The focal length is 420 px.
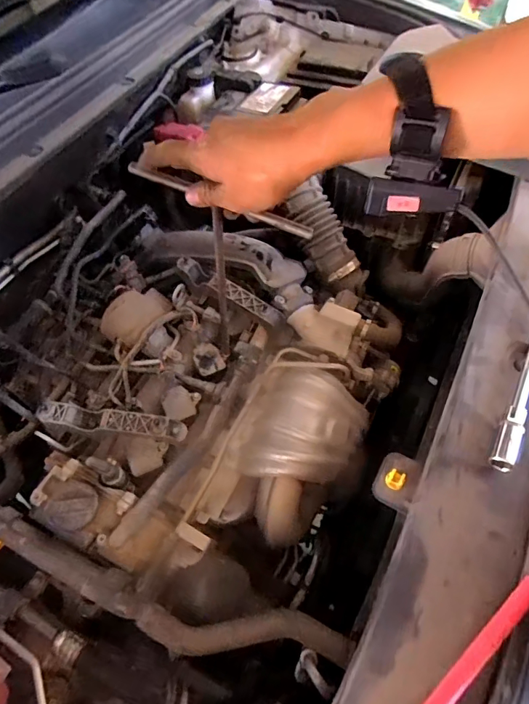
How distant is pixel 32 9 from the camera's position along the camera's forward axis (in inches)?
26.70

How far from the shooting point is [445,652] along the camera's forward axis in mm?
333

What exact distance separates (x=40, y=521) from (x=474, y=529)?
0.492m

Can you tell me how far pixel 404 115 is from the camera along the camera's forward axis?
287 mm

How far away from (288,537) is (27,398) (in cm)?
51.6

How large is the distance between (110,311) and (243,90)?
1.717 ft

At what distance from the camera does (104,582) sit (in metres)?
0.463

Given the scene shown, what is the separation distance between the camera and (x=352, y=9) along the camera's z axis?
86.2 centimetres

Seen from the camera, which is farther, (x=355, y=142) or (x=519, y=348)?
(x=519, y=348)

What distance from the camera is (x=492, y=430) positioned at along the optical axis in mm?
420

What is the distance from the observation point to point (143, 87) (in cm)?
73.1

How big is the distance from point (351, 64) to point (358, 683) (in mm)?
1081

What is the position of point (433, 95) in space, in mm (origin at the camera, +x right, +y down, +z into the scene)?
(112, -170, 280)

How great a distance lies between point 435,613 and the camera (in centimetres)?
34.7

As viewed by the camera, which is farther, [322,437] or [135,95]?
[135,95]

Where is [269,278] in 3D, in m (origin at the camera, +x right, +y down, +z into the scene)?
(0.007, -0.114, 0.655)

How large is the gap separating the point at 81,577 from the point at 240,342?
0.361 m

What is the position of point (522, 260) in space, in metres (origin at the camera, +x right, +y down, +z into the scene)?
(0.328, -0.117, 0.537)

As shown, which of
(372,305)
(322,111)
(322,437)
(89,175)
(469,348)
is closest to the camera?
(322,111)

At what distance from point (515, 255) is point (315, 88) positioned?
22.69 inches

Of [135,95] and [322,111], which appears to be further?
[135,95]

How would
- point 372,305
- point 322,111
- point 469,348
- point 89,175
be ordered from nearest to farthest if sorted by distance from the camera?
point 322,111
point 469,348
point 372,305
point 89,175

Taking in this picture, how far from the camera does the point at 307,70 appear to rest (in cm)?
87.8
